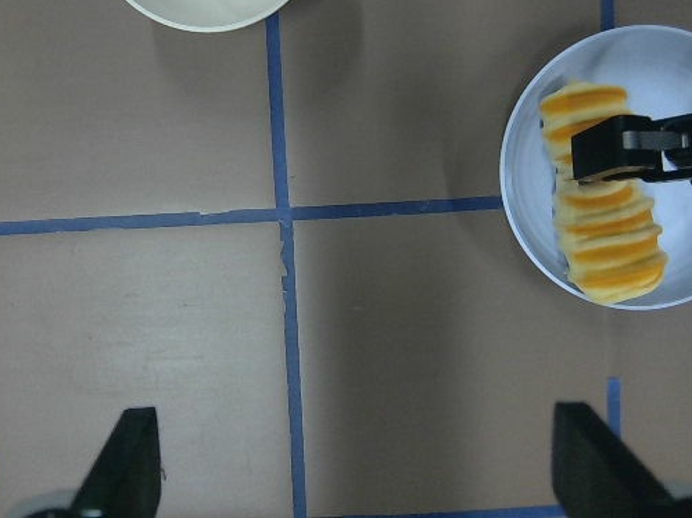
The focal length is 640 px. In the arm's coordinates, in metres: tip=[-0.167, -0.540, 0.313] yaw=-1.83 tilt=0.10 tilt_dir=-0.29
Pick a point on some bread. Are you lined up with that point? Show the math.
Bread: pixel (608, 230)
Spot straight below the gripper: (321, 259)
Error right in the image ≈ 0.189 m
Error up in the image ≈ 0.021 m
Image right, in the arm's axes = (cos(yaw), sin(yaw)) = (cos(-1.83), sin(-1.83)) = (-0.256, -0.967)
Image up, in the arm's axes = (-sin(yaw), cos(yaw)) = (0.967, -0.256)
Move = error right * image right + error up * image up = 0.189 * (-0.256, -0.967) + 0.021 * (0.967, -0.256) = (-0.028, -0.188) m
Goal = tip + move = (-0.167, -0.540) + (-0.028, -0.188) = (-0.195, -0.728) m
Distance to move = sqrt((-0.028)^2 + (-0.188)^2) = 0.190 m
Lined up (within 0.02 m)? 0.190 >= 0.02, so no
